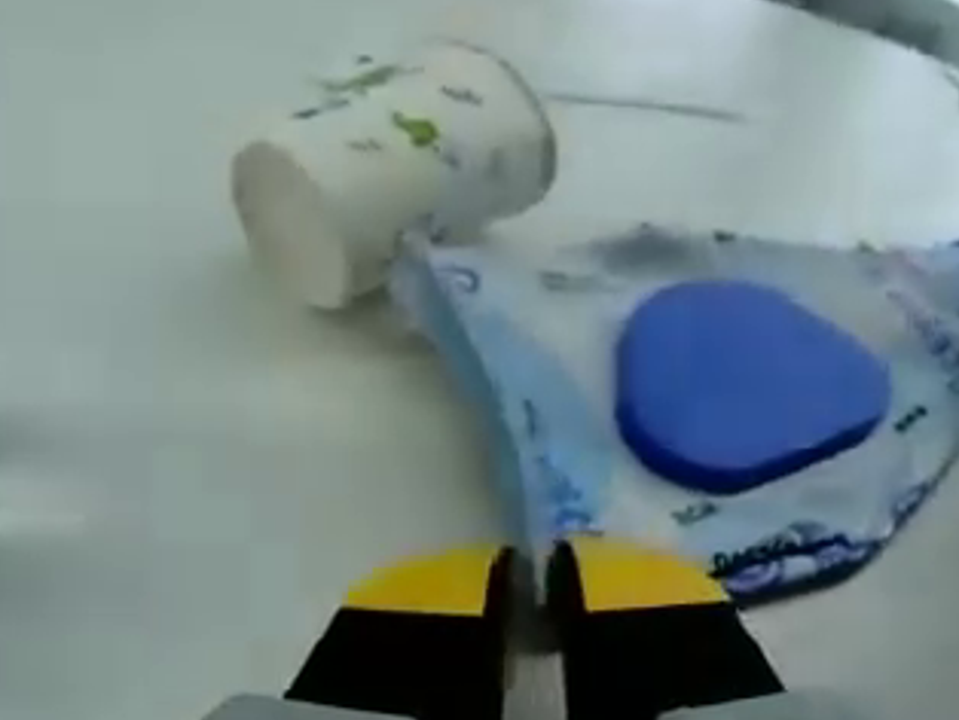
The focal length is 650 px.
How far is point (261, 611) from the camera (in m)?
0.112
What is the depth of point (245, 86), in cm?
30.2
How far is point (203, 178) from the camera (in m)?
0.229
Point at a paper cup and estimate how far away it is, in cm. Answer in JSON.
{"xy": [429, 141], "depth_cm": 17.3}
